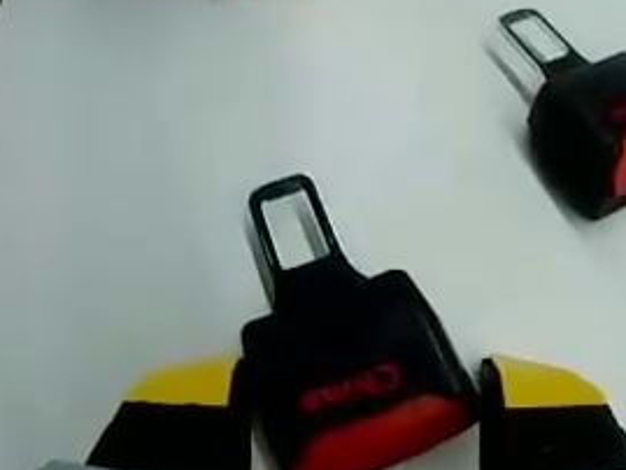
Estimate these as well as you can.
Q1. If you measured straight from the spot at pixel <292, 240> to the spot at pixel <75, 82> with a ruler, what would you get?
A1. 5.5 inches.

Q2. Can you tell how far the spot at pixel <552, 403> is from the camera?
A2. 3.3 inches.

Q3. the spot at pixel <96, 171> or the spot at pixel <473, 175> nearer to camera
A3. The spot at pixel <473, 175>.

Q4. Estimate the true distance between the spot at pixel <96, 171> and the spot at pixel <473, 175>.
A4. 5.6 inches.

